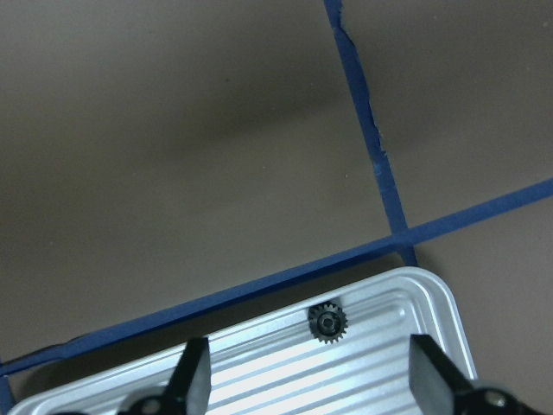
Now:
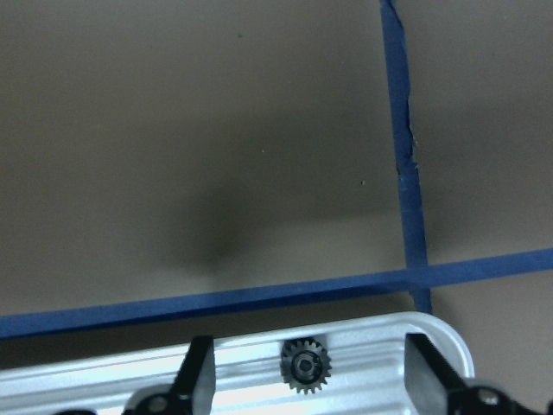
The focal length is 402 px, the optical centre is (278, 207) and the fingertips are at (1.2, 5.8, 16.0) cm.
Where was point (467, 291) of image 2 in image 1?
[442, 243]
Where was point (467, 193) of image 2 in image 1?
[430, 166]
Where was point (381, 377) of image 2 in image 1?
[387, 320]
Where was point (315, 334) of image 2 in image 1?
[331, 298]
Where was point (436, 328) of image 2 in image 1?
[423, 276]
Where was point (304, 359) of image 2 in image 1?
[326, 318]
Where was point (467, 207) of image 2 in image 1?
[431, 177]
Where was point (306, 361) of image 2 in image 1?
[328, 319]
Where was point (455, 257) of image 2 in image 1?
[428, 217]
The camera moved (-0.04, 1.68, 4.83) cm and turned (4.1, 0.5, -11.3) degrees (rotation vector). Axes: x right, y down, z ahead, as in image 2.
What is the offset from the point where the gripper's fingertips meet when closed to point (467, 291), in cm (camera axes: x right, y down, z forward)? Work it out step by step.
In image 1: (442, 243)
Lens distortion: small
Corrected for the turn = (442, 243) rotated by (-4.1, -0.5, 11.3) degrees = (427, 303)
Shift in x = 427 - 467 = -40 px
Pixels from centre = 427 - 278 = 149 px
Depth = (focal length · move right - pixels from centre · move ahead) / shift = (402 · (-0.04) - 149 · 4.83) / (-40) = (-16.08 - 719.67) / (-40) = -735.75 / (-40) = 18.4 cm
Right of the camera = (x - centre x) · depth / focal length = (467 - 278) · 18.4 / 402 = 8.7 cm
Down from the camera = (y - centre y) · depth / focal length = (291 - 207) · 18.4 / 402 = 3.8 cm
Offset = (right, down, depth) - fingertips = (8.7, 3.8, 18.4) - (1.2, 5.8, 16.0) = (7.5, -2.0, 2.4) cm
Between the fingers? no
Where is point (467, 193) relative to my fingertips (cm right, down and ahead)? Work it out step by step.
In image 1: (430, 166)
Lens distortion: small
Corrected for the turn = (430, 166) rotated by (-4.1, -0.5, 11.3) degrees = (428, 225)
Shift in x = 428 - 467 = -39 px
Pixels from centre = 428 - 278 = 150 px
Depth = (focal length · move right - pixels from centre · move ahead) / shift = (402 · (-0.04) - 150 · 4.83) / (-39) = (-16.08 - 724.5) / (-39) = -740.58 / (-39) = 19.0 cm
Right of the camera = (x - centre x) · depth / focal length = (467 - 278) · 19.0 / 402 = 8.9 cm
Down from the camera = (y - centre y) · depth / focal length = (193 - 207) · 19.0 / 402 = -0.7 cm
Offset = (right, down, depth) - fingertips = (8.9, -0.7, 19.0) - (1.2, 5.8, 16.0) = (7.7, -6.5, 3.0) cm
Between the fingers? no
